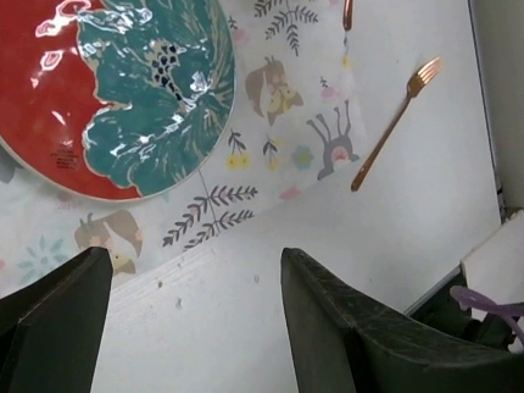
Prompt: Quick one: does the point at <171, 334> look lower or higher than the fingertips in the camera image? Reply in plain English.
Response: The point at <171, 334> is lower in the camera image.

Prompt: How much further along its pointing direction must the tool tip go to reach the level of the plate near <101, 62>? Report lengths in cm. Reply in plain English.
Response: About 23.4 centimetres along the axis.

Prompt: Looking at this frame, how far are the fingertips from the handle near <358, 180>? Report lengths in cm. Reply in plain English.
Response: roughly 44.0 centimetres

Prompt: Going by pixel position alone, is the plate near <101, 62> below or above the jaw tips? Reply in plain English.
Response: In the photo, the plate near <101, 62> is above the jaw tips.

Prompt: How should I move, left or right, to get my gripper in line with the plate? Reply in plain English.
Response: Pretty sure it's left.

